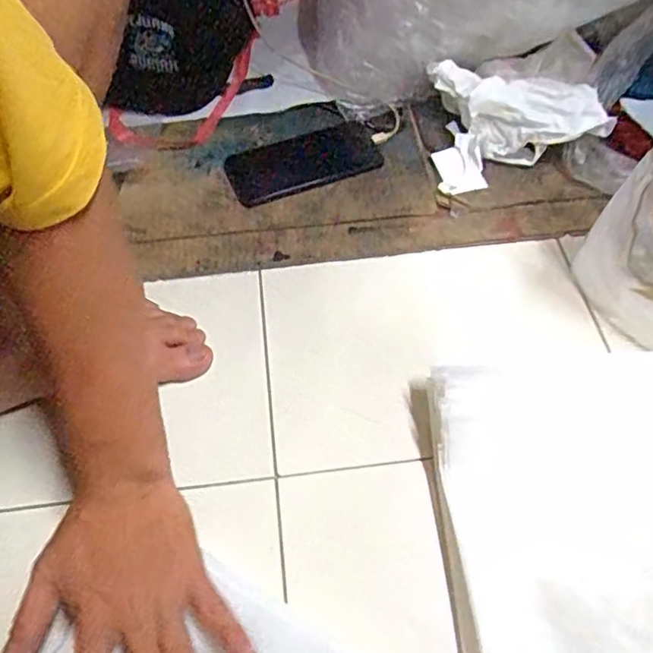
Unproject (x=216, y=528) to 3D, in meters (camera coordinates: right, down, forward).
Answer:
(-0.079, 0.146, 0.432)

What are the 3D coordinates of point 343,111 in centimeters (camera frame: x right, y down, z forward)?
(2.0, -24.9, 68.9)

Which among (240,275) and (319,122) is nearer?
(240,275)

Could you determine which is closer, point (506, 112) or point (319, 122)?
point (506, 112)

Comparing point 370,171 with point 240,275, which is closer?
point 240,275

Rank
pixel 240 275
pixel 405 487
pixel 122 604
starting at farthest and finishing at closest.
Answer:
pixel 240 275
pixel 405 487
pixel 122 604

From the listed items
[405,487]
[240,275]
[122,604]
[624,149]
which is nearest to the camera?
[122,604]

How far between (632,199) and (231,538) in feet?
1.400

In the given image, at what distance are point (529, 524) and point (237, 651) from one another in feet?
0.700

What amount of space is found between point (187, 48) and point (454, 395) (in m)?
0.537

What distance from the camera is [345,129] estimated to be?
2.244 feet

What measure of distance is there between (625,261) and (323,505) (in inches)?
12.75

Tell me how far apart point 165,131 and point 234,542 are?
47.8cm

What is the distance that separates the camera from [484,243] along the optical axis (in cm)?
60.2

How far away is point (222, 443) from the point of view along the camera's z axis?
18.86 inches

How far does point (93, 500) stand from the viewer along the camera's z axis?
1.213 ft

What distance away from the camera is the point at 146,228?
0.599m

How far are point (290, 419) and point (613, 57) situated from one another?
1.727 feet

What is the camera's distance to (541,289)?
0.576 meters

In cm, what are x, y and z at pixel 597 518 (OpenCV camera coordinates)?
(19.0, 13.5, 41.9)

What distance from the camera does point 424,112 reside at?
2.246 feet

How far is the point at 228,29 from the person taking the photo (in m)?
0.711

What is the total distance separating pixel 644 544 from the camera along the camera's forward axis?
1.349ft
